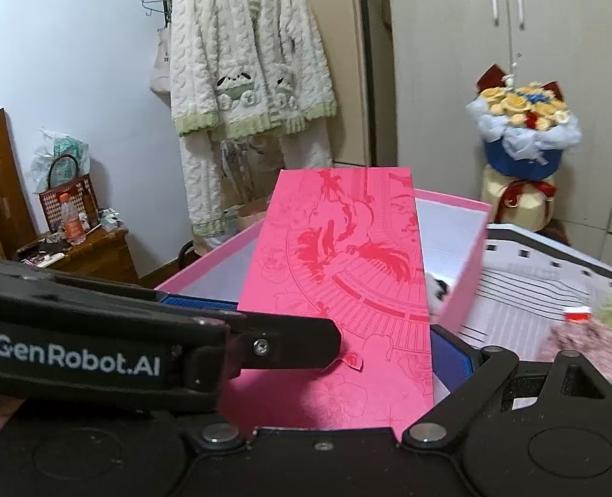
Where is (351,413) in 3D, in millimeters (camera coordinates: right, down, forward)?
(16, 58, 114)

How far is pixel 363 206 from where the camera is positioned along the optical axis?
0.602 feet

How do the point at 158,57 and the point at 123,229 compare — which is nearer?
the point at 123,229

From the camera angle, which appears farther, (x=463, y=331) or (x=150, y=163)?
(x=150, y=163)

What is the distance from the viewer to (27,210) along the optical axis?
43.06 inches

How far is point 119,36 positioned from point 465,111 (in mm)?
1393

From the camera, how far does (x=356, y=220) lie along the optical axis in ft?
0.58

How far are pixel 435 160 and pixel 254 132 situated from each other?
1.856 ft

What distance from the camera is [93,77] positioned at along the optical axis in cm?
114.3

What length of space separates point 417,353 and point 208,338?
0.286 feet

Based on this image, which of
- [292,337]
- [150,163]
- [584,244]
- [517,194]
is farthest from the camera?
[150,163]

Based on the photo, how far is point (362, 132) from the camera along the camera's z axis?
125.2cm

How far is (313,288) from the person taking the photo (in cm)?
15.5

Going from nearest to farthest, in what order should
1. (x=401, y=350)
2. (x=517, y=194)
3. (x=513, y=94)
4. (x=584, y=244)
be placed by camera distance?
(x=401, y=350), (x=513, y=94), (x=517, y=194), (x=584, y=244)

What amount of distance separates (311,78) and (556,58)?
30.82 inches

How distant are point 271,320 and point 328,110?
1.16 m

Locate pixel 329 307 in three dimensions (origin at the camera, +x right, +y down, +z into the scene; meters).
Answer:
(0.010, 0.025, 0.147)

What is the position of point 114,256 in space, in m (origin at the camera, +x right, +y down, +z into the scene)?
(-0.669, 0.025, 1.100)

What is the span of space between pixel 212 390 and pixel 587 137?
3.525ft

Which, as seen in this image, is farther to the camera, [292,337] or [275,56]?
[275,56]

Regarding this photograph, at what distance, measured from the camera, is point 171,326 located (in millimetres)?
66

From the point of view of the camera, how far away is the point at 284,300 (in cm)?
15.4

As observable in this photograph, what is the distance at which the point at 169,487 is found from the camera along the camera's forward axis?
41 mm
